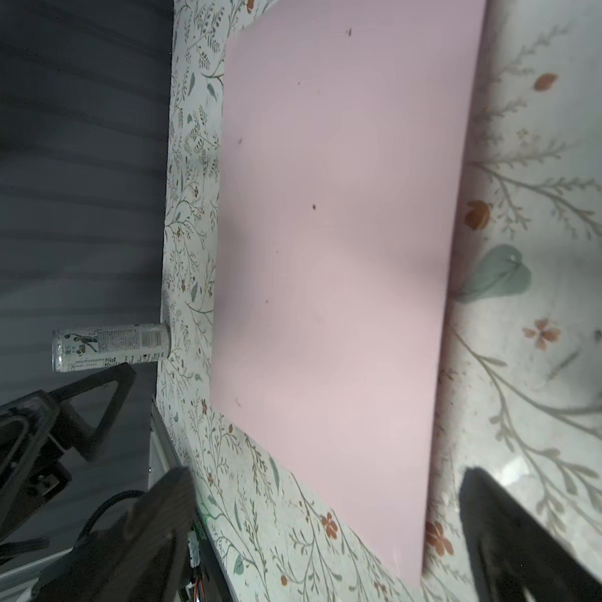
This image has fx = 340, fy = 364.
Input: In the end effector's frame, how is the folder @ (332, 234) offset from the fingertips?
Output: 0.5 centimeters to the right, then 3.1 centimeters up, then 11.8 centimeters forward.
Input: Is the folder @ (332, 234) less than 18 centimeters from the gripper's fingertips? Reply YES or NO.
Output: YES.
